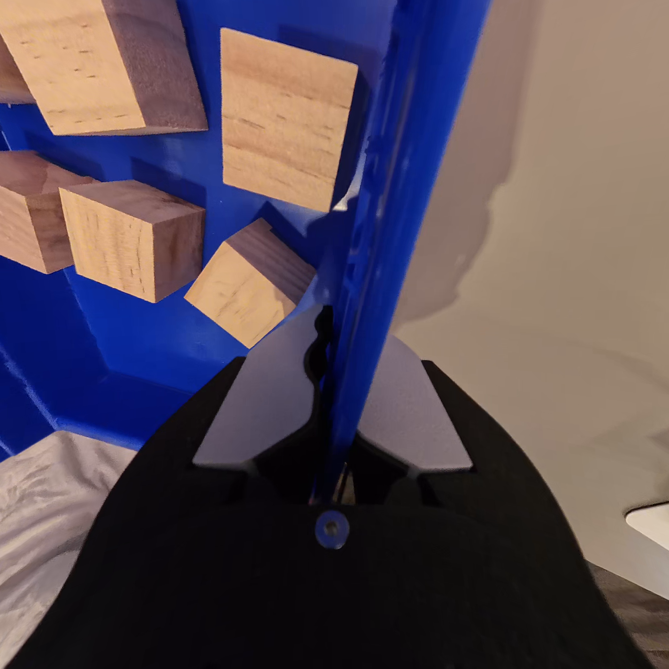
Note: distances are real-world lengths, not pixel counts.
Measure pixel (643, 639) to pixel (377, 186), straight line. -> Close to 338.9 cm.
Does pixel (377, 186) or pixel (643, 639) sit farther from the camera? -> It would be pixel (643, 639).
Is the distance from the camera to pixel (72, 372) greater than the distance to pixel (230, 210)? (Y/N) -> Y
Pixel (275, 72) — depth? -> It's roughly 8.2 cm from the lens.
Next, the distance between pixel (72, 372) and pixel (306, 332). -> It's about 21.4 cm.
Estimate how far from the lens pixel (306, 332) is. -> 10.7 cm from the camera.
